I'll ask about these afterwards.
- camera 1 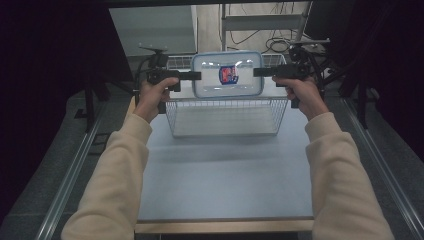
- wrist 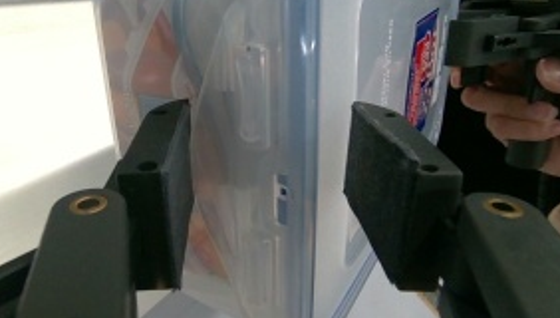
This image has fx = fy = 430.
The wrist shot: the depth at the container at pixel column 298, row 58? Roughly 98 mm.
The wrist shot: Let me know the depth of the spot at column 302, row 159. Roughly 108 mm.
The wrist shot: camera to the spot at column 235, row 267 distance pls Roughly 144 mm.
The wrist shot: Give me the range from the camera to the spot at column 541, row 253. Roughly 66 mm.
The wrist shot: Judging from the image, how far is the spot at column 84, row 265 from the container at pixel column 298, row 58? Roughly 63 mm.
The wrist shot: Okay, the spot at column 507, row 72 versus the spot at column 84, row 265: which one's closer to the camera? The spot at column 84, row 265.
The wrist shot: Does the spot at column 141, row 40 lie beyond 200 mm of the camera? No.
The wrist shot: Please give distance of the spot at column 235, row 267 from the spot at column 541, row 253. Roughly 97 mm.
